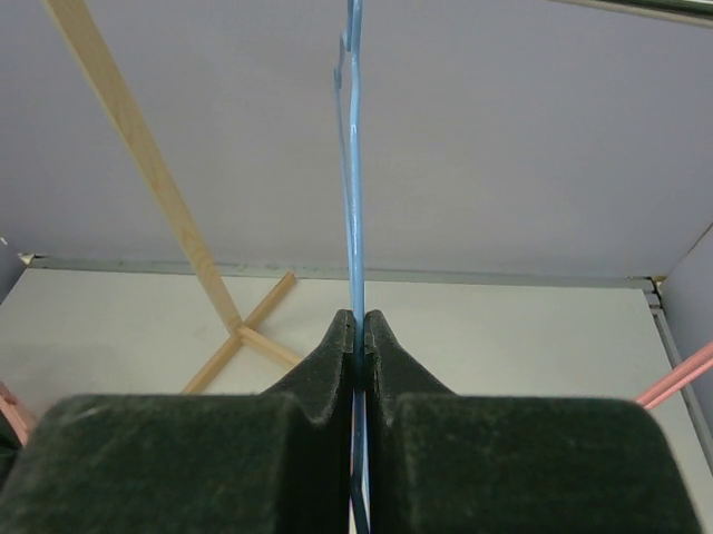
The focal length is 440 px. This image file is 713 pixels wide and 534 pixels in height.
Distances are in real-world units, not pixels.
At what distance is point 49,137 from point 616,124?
76.8cm

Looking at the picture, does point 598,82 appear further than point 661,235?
No

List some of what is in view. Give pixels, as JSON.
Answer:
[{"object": "bare blue hanger", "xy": [352, 167]}]

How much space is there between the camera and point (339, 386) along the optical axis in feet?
0.278

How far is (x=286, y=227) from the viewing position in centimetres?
72.6

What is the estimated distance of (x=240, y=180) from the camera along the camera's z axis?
25.81 inches

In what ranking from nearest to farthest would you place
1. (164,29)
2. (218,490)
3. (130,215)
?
(218,490)
(164,29)
(130,215)

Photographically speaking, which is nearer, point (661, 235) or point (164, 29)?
point (164, 29)

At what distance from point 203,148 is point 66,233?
14.40 inches

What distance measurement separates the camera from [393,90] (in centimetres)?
52.7

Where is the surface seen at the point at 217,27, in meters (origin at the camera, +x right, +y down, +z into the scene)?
(-0.164, -0.276, 0.486)

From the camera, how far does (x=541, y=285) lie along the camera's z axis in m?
0.751

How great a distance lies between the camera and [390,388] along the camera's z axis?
0.082 m

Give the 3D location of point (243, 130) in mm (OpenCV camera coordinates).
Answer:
(-162, -192, 588)

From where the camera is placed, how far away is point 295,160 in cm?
61.9

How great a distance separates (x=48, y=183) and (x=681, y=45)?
0.877 m

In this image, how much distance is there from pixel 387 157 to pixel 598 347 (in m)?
0.434

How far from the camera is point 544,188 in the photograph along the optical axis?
624 millimetres
